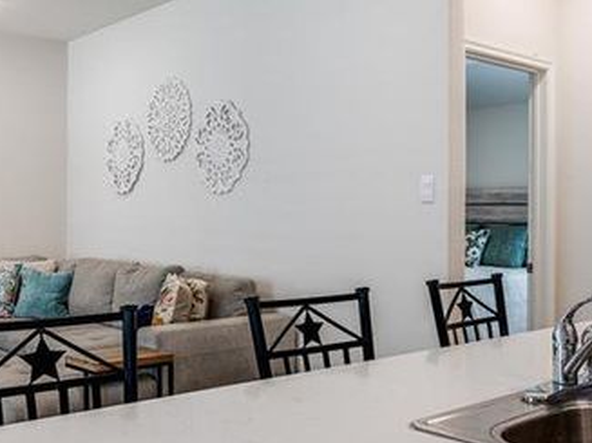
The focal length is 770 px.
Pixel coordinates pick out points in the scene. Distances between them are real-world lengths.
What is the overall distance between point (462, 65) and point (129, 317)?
7.51ft

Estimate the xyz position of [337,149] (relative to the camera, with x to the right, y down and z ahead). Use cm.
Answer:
(21, -36, 383)

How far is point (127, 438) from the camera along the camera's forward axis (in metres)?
1.18

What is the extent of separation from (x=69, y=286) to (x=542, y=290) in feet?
10.4

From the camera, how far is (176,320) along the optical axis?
4179 mm

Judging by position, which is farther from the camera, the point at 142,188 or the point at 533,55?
the point at 142,188

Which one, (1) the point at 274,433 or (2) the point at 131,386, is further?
(2) the point at 131,386

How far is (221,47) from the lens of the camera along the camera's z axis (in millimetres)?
4630

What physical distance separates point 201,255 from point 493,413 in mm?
3620

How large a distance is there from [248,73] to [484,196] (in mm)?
3143

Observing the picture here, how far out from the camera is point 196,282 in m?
4.31

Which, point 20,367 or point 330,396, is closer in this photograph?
point 330,396

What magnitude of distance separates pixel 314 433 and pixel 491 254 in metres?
5.46

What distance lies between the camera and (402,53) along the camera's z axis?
3511 millimetres

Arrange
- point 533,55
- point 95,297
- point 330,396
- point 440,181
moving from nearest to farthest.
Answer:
point 330,396 < point 440,181 < point 533,55 < point 95,297

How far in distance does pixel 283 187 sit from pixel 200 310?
84 cm

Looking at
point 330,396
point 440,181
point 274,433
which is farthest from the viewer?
point 440,181

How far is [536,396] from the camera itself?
4.54 feet

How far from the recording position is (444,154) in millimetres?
3301

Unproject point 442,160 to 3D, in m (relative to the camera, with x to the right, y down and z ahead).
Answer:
(0.63, -0.26, 3.30)

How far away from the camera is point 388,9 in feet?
11.8

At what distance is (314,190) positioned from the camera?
3960 mm

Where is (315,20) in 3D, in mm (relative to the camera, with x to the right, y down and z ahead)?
(100, -1046, 3986)
